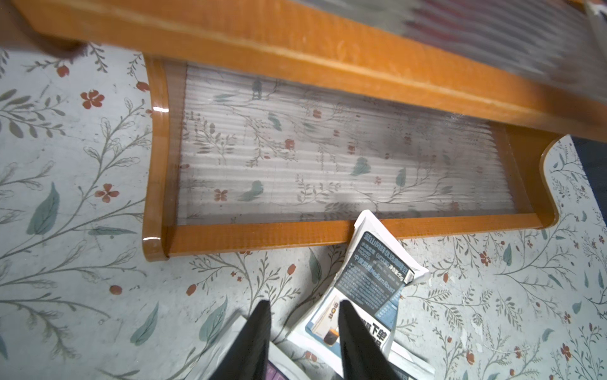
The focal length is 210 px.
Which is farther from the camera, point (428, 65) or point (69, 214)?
point (69, 214)

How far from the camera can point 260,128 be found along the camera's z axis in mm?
225

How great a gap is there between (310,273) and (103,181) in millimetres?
187

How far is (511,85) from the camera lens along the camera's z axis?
9.4cm

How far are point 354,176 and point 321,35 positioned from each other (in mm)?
196

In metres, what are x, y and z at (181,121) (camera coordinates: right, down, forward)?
(-0.113, -0.060, 0.199)

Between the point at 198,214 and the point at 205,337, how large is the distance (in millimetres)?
90

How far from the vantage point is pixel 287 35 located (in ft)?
0.187

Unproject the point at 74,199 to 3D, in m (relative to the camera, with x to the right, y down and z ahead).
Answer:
(-0.172, 0.007, 0.159)

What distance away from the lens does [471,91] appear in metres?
0.081

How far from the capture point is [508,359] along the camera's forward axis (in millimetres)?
253

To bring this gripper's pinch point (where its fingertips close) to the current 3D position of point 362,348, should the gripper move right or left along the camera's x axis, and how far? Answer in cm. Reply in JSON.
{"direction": "right", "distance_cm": 1.9}

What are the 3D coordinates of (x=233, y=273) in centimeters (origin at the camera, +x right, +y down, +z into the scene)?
(-5.9, 6.7, 18.2)

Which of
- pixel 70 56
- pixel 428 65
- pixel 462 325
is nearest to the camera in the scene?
pixel 428 65

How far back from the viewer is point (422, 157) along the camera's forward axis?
0.295m

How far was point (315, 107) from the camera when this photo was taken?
0.841 feet

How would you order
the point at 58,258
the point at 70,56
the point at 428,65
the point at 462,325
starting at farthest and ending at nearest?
the point at 462,325, the point at 70,56, the point at 58,258, the point at 428,65

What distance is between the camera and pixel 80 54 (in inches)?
7.36

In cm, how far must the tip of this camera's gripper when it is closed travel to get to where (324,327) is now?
9.8

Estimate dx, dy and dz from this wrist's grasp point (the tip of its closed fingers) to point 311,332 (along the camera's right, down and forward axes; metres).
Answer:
(0.007, 0.058, 0.077)

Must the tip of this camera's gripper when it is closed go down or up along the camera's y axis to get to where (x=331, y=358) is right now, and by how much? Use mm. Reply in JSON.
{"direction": "down", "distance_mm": 80}

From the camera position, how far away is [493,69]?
0.303 ft

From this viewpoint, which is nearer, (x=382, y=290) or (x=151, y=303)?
(x=151, y=303)

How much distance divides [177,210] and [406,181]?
0.846 feet

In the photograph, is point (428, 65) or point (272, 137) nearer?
point (428, 65)

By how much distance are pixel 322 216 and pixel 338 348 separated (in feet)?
0.353

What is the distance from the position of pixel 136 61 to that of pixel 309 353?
29.7 cm
